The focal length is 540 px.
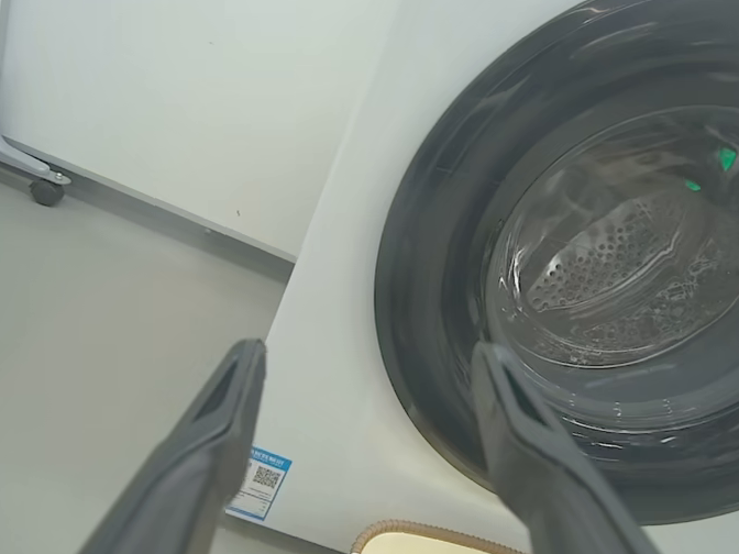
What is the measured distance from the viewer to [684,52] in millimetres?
369

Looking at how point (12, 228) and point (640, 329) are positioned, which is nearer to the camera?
point (640, 329)

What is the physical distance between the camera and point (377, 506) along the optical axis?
583mm

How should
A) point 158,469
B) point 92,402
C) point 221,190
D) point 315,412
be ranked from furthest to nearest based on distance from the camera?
point 221,190
point 92,402
point 315,412
point 158,469

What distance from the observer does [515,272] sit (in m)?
0.51

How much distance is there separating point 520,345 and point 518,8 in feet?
0.97

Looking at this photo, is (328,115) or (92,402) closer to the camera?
(92,402)

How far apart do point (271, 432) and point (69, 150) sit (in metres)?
0.84

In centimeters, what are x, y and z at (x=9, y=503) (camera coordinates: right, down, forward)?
(-37.1, 23.4, 54.6)

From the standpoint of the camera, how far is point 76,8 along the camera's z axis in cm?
96.0

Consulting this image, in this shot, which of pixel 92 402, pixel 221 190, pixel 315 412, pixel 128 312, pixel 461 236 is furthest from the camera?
pixel 221 190

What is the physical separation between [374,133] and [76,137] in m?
0.89

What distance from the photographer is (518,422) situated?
3.37 inches

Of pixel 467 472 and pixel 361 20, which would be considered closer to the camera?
pixel 467 472

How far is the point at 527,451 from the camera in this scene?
0.08 metres

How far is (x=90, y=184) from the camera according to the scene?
1.15 meters

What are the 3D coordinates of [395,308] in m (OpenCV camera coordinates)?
(0.020, 0.026, 0.451)

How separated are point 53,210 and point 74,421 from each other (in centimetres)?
58.4

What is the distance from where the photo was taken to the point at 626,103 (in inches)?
15.81

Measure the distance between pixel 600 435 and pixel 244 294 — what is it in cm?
74.3

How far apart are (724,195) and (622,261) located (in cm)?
9.9

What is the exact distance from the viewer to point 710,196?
0.47 meters

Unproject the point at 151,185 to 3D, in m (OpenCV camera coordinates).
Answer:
(-0.446, -0.186, 1.097)
